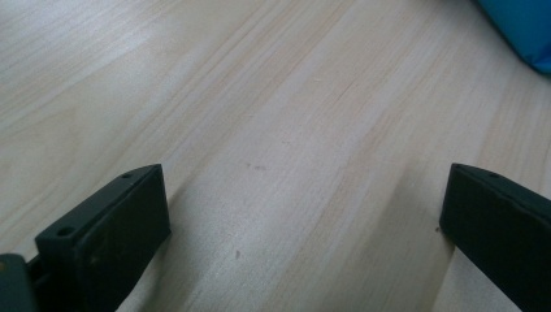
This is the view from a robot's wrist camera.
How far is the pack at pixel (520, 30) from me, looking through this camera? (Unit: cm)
12.5 cm

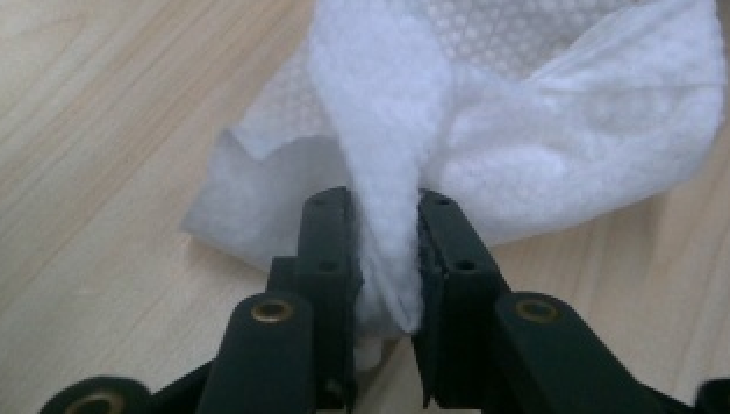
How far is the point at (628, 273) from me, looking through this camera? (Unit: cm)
12.4 cm

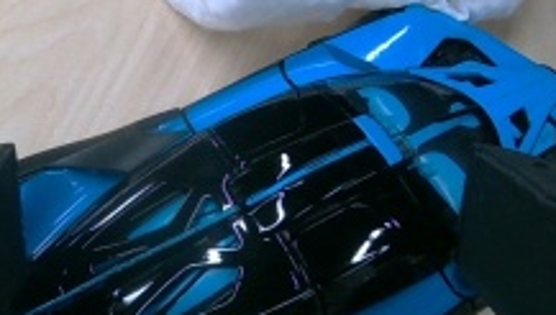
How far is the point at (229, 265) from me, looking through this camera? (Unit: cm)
9.3 cm

